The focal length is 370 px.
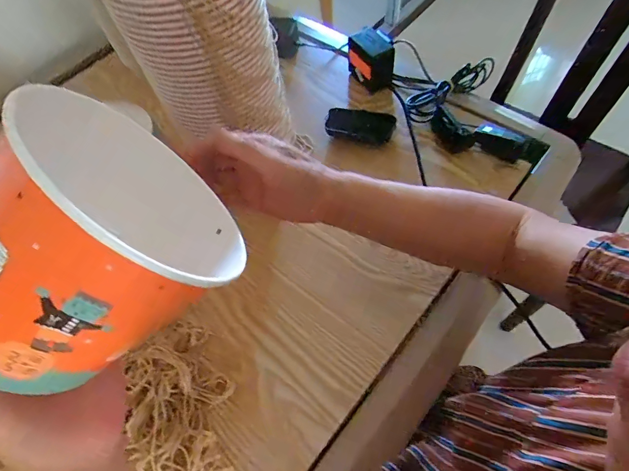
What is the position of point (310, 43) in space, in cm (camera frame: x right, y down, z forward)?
(-0.8, -38.2, 73.8)

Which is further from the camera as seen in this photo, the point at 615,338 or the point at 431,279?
the point at 431,279

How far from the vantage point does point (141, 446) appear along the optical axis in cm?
40.4

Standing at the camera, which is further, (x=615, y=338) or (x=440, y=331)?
(x=440, y=331)

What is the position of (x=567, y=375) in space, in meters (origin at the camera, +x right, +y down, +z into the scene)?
(0.209, 0.115, 0.306)

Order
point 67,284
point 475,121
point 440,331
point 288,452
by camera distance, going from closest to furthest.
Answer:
point 67,284, point 288,452, point 440,331, point 475,121

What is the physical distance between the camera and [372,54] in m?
0.622

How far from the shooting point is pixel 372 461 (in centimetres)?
38.9

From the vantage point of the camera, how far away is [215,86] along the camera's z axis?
16.57 inches

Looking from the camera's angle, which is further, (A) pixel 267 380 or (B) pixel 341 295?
(B) pixel 341 295

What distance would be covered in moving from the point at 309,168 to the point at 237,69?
16.9cm

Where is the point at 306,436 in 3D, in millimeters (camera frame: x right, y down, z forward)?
(-8, 218, 402)

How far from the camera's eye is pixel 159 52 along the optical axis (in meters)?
0.390

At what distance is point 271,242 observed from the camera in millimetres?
522

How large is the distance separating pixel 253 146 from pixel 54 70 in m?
0.583

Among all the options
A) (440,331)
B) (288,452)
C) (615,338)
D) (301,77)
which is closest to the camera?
(615,338)

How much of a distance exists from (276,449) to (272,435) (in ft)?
0.044

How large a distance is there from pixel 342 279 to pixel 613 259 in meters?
0.286

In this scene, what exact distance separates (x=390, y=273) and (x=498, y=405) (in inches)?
7.63

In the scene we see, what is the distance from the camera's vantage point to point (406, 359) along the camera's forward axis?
1.446 ft

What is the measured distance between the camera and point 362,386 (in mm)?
428

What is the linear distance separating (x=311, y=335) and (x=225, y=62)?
33.0cm

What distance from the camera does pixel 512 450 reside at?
29.8cm
